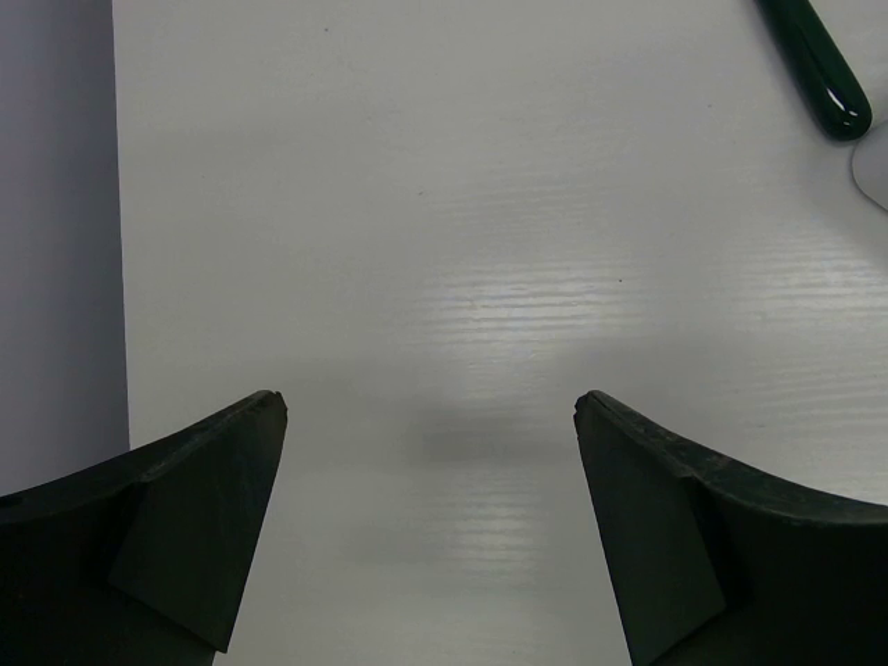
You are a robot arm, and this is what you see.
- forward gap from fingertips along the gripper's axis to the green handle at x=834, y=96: 10.4 centimetres
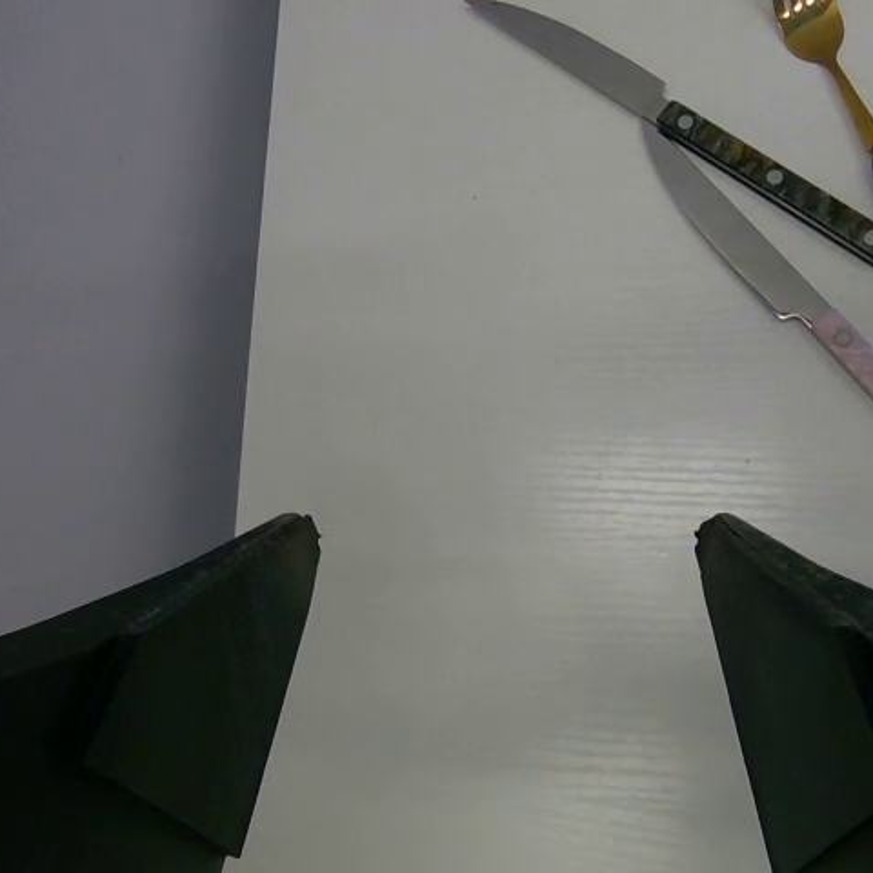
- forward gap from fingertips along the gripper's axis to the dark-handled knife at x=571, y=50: 26.6 centimetres
